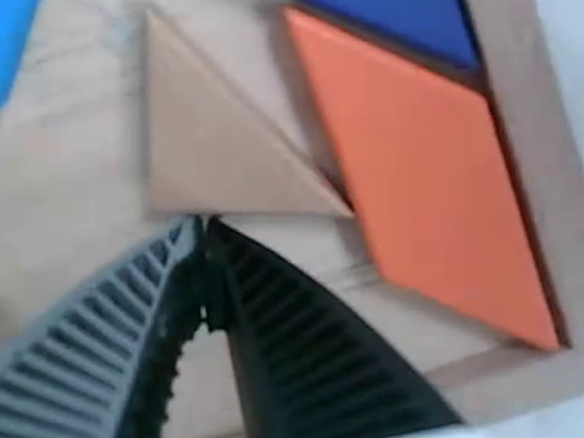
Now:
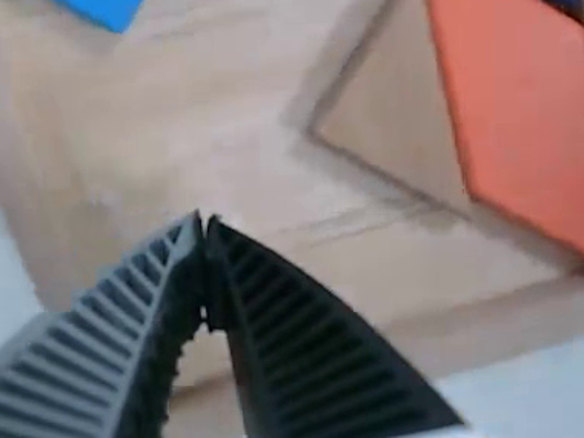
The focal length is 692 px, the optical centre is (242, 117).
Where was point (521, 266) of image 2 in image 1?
[445, 336]
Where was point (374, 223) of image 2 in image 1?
hidden
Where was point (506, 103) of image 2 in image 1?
[412, 179]
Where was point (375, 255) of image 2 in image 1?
hidden
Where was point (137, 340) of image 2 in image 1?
on the gripper
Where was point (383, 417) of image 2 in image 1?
on the gripper
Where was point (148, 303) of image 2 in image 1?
on the gripper
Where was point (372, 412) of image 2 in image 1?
on the gripper
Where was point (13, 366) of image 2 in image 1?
on the gripper
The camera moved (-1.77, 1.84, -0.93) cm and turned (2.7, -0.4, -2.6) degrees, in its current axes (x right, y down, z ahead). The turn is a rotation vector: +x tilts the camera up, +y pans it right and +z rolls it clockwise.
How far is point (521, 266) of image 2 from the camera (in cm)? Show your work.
Match in image 1: (445, 336)
Lens distortion: small
Without the rotation = (445, 336) rotated by (-2.7, 0.4, 2.6) degrees = (443, 382)
Parallax in y = 382 - 266 = 116 px
Pixels from centre = 382 - 117 = 265 px
Depth = (focal length * move down - pixels from centre * move ahead) / parallax = (692 * 1.84 - 265 * (-0.93)) / 116 = (1273.28 - (-246.45)) / 116 = 1519.73 / 116 = 13.1 cm
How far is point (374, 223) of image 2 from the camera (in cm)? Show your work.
Match in image 1: hidden, so can't triangulate
Estimated depth ≈ 13.1 cm
